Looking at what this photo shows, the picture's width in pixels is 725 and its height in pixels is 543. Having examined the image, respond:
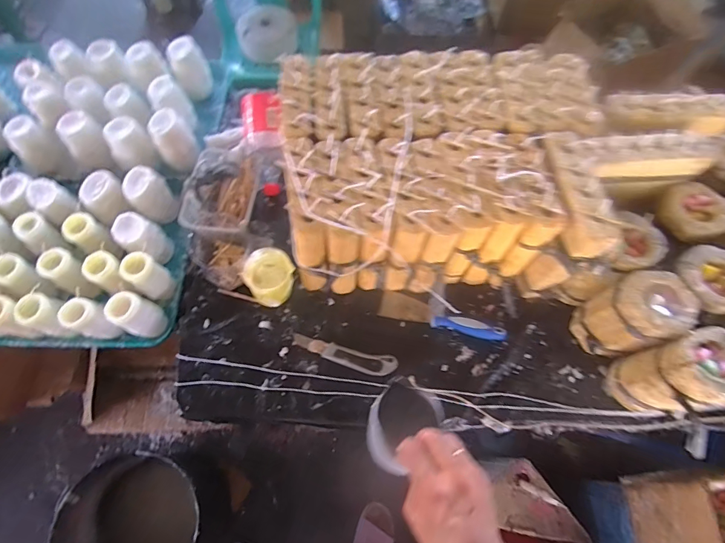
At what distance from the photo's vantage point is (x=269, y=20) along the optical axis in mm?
1409

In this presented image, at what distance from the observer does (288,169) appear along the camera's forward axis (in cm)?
57.7

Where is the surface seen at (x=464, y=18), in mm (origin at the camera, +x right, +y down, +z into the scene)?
(504, -1269, 2085)

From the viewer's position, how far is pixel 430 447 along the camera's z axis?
15.95 inches

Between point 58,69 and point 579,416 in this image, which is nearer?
point 579,416

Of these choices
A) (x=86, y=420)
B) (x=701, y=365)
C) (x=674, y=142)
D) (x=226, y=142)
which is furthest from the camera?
(x=86, y=420)

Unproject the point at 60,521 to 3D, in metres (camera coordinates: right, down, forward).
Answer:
(-0.770, 0.638, 0.976)

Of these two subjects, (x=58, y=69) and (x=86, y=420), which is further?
(x=86, y=420)

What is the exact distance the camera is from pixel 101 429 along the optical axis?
47.14 inches

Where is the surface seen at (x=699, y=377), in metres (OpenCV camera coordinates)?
(0.417, 0.132, 0.519)

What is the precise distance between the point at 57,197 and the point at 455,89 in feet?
2.408

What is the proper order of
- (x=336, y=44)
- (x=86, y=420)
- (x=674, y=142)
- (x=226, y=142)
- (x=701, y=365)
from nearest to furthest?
1. (x=701, y=365)
2. (x=674, y=142)
3. (x=226, y=142)
4. (x=86, y=420)
5. (x=336, y=44)

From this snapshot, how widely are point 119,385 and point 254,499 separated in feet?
1.849

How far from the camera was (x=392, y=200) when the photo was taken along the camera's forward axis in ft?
1.837

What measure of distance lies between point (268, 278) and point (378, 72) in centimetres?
38.7

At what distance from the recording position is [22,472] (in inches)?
51.71

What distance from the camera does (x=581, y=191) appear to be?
56.8 centimetres

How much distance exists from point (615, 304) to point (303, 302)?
48.4 centimetres

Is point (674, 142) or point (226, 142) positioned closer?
point (674, 142)

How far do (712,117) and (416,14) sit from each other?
6.354 ft

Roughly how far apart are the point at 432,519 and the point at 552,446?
1.180 m

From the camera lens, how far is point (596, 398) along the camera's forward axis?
65.3 centimetres

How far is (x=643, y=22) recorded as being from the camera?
1.349 metres
